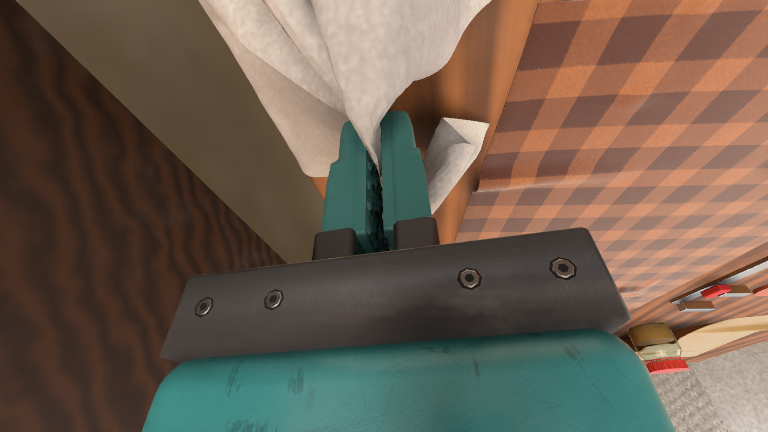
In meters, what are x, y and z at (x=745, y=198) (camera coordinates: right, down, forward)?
(0.366, -0.018, 0.310)

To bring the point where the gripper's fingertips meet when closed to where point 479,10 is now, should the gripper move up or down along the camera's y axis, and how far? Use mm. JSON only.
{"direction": "up", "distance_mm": 83}

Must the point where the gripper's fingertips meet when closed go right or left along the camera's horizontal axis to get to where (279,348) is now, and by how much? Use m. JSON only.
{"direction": "left", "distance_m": 0.022}

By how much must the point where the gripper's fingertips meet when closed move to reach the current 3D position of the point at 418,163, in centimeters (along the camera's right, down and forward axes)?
(1.0, 1.1, -3.5)

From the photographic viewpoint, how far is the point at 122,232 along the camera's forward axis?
257 mm

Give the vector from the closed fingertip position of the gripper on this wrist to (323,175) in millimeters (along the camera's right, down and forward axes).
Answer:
(-51, -7, 131)

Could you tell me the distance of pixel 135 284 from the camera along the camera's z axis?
262 millimetres

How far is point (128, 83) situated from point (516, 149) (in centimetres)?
56.5

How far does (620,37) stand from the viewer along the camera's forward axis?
179mm

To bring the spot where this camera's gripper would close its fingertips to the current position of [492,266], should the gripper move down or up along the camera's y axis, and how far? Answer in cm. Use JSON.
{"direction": "down", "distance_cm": 3.7}

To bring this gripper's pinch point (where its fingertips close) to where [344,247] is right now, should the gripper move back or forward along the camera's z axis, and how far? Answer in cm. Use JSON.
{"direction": "back", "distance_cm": 4.9}

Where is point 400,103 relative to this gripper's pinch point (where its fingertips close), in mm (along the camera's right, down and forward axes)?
(11, -51, 83)

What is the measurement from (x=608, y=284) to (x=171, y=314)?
34.9 centimetres

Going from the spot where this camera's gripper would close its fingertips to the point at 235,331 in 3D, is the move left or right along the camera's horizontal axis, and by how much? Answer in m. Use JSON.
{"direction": "left", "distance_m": 0.032}

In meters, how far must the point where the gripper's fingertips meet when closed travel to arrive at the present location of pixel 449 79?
0.102

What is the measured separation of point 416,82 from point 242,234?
0.325 metres

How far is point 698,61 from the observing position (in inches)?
7.57

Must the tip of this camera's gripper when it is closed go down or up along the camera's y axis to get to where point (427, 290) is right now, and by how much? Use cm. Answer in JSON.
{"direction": "down", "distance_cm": 4.2}

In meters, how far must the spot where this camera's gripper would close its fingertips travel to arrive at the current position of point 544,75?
0.139

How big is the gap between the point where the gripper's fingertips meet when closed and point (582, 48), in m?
0.151
